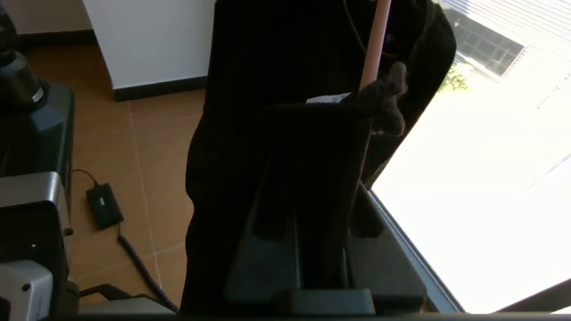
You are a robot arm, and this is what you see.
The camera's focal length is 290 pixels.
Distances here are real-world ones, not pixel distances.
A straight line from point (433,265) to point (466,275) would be 12.5 centimetres long.
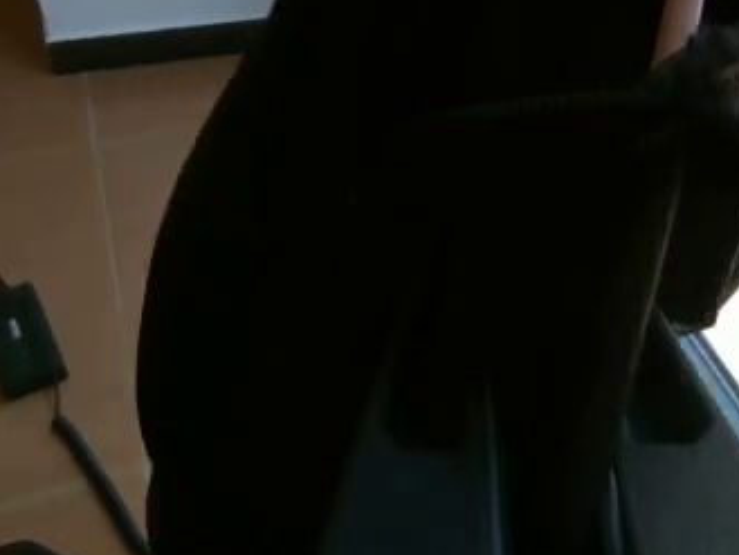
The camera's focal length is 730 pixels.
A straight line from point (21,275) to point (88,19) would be 69.0 centimetres long.
